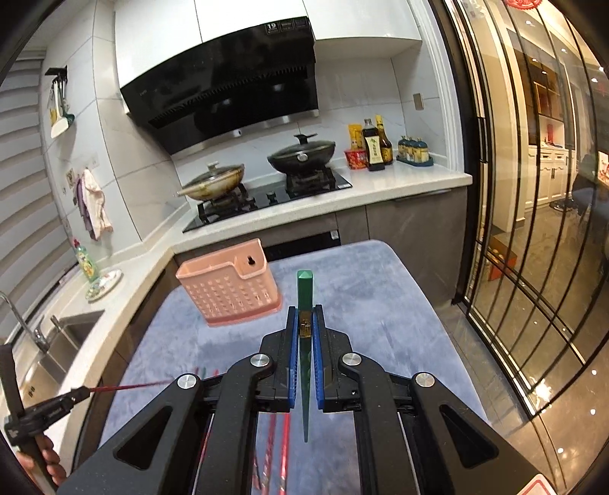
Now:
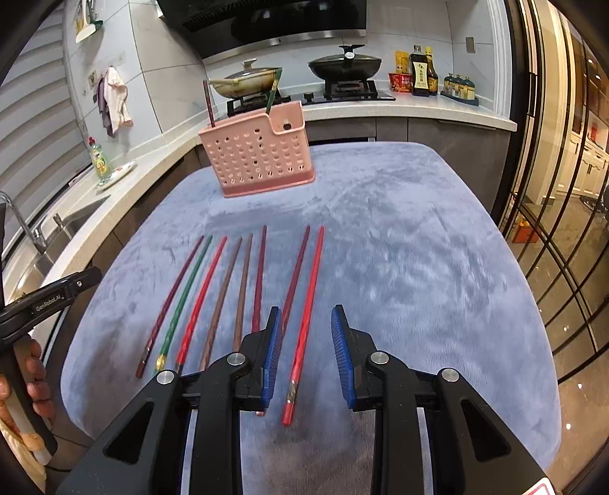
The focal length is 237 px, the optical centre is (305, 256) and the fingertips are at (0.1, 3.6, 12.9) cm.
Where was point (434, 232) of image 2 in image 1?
[381, 352]
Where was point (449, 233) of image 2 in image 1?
[395, 350]
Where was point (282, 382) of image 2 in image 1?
[275, 477]
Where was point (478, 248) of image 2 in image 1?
[420, 357]
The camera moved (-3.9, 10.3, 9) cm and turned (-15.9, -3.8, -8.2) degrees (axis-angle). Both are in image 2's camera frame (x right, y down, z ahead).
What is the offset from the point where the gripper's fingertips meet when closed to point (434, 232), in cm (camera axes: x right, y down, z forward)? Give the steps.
Match in image 1: (381, 352)
Lens distortion: too large to triangulate
Depth by eye ~ 27.3 cm
Right of the camera ~ 16.6 cm
Down from the camera ~ -3.0 cm
From the fingertips = (right, down, depth) - fingertips = (16.6, -3.0, 27.3) - (0.1, 3.6, 12.9) = (16.5, -6.6, 14.4) cm
Between the fingers? no
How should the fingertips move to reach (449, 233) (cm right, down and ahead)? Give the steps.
Match in image 1: (395, 350)
Lens distortion: too large to triangulate
Depth by eye ~ 26.7 cm
Right of the camera ~ 18.8 cm
Down from the camera ~ -2.9 cm
From the fingertips = (right, down, depth) - fingertips = (18.8, -2.9, 26.7) - (0.1, 3.6, 12.9) = (18.7, -6.5, 13.8) cm
Between the fingers? no
